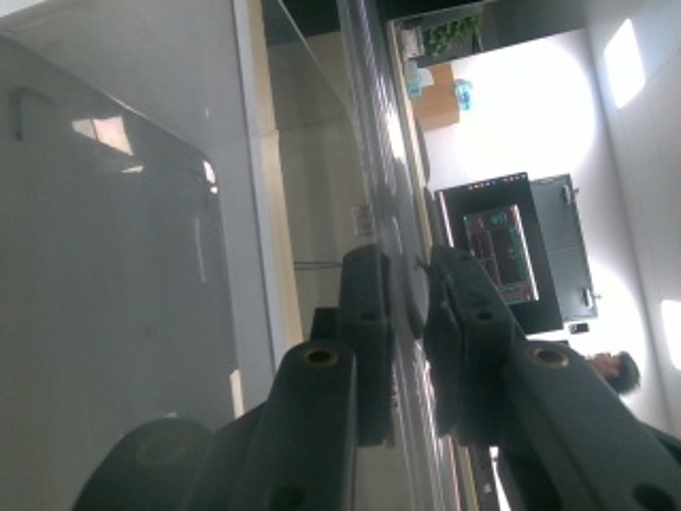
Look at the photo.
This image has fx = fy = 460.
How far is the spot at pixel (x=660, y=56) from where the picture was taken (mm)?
~2995 mm
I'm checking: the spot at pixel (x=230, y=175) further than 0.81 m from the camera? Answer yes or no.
no
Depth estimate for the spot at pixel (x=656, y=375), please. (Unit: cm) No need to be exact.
~369 cm
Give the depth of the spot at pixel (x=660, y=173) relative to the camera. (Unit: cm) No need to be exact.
~324 cm
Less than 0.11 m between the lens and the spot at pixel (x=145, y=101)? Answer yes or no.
no
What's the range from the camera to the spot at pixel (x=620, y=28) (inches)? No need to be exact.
~134 in
